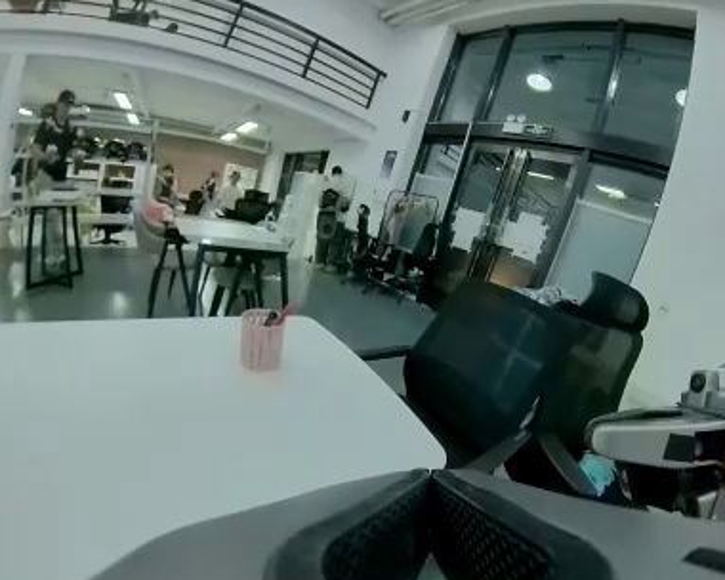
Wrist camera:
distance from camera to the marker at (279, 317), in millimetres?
595 millimetres

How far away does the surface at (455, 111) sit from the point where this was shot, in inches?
160.5 inches

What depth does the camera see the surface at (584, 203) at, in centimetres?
256.4 centimetres

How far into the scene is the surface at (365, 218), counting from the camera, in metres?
4.112 metres

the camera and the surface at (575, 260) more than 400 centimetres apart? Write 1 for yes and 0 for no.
0

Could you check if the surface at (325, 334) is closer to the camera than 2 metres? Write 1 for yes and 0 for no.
1

